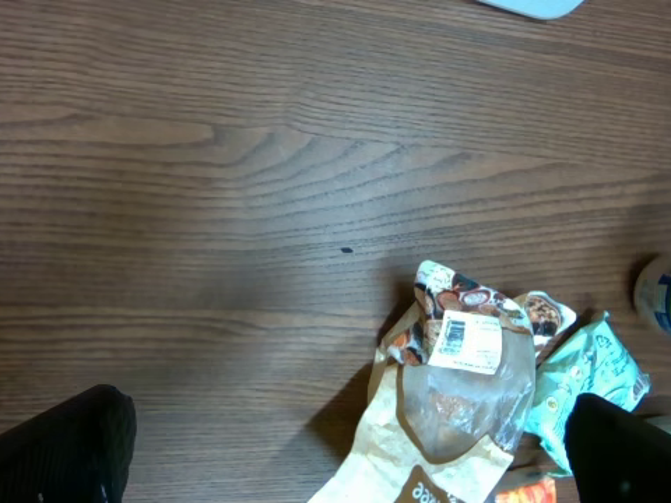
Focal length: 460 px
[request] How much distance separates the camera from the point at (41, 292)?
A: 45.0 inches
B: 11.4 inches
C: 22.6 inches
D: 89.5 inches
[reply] B
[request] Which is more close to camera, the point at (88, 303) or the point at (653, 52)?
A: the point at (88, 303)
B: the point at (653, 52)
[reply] A
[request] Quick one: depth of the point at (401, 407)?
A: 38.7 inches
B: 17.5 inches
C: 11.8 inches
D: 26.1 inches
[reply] C
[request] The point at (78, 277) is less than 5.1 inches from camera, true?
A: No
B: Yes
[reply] A
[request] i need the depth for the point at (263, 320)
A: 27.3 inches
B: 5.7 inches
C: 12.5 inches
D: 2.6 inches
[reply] C
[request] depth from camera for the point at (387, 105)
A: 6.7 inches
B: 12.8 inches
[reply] B
